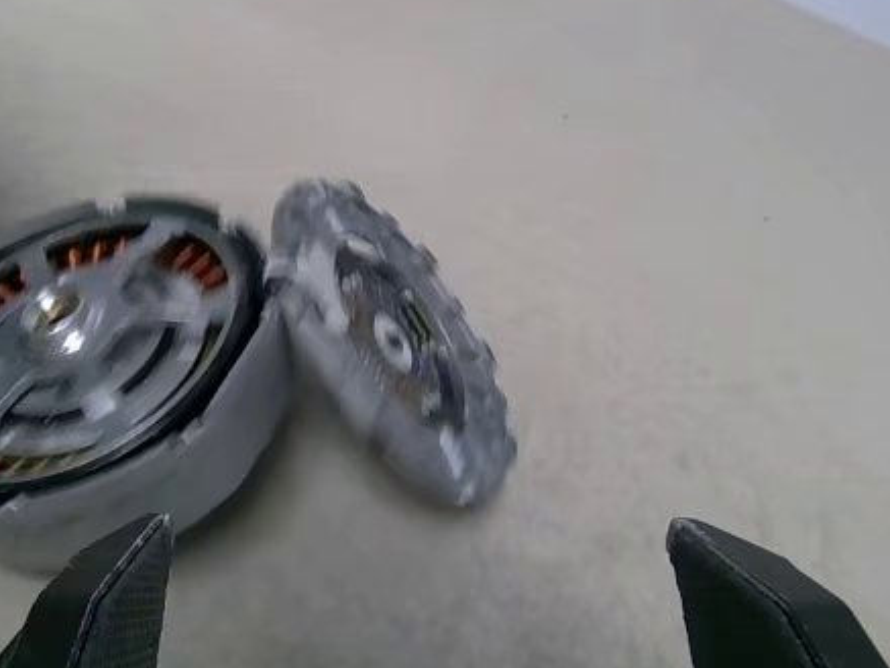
Compute the depth of the squat silver-grey copper-wound motor housing near (x=106, y=385) in camera coordinates.
15.6 cm or so.
What's the real length of the lid, longest dimension?
I'd say 7.8 cm.
Depth to the lid, please.
The camera is 16.9 cm from the lid.
